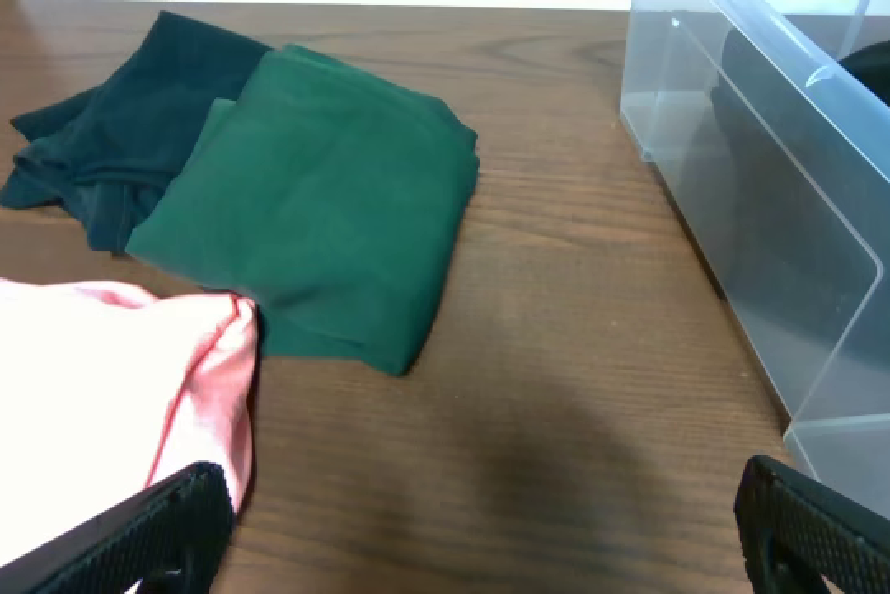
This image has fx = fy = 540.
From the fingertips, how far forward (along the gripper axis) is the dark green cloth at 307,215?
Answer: For the fingertips to be even with the dark green cloth at 307,215, the arm must advance 6.3 in.
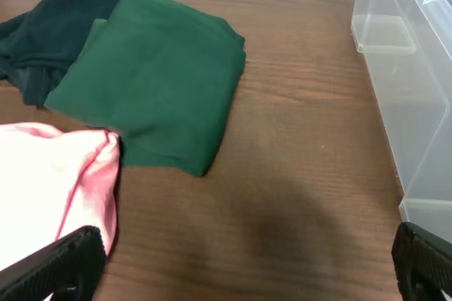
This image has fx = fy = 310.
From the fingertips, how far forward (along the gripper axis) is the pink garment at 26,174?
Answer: For the fingertips to be even with the pink garment at 26,174, the arm must advance 3.8 in.
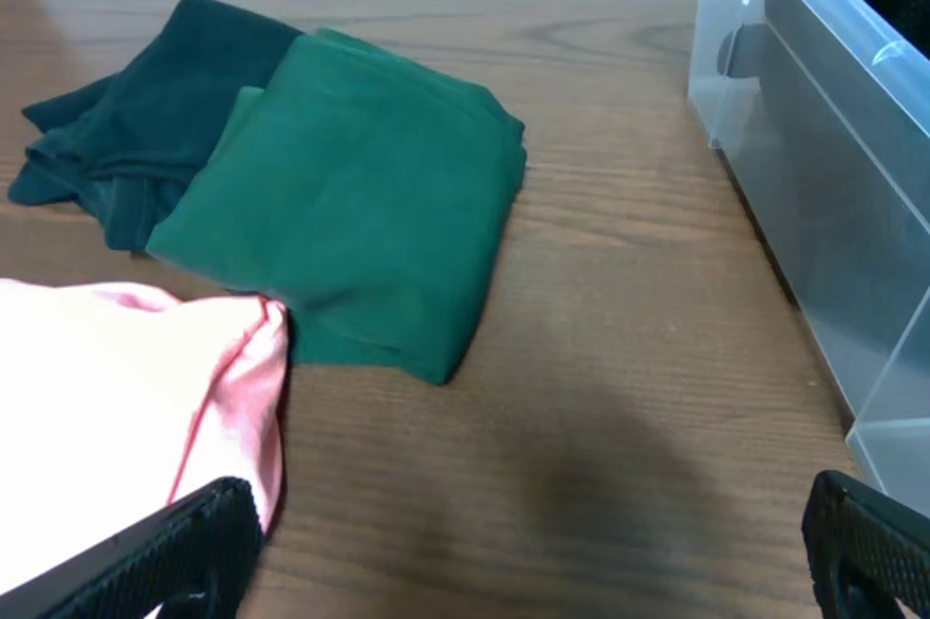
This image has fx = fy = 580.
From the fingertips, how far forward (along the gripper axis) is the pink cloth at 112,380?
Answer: For the fingertips to be even with the pink cloth at 112,380, the arm must advance 3.8 in.
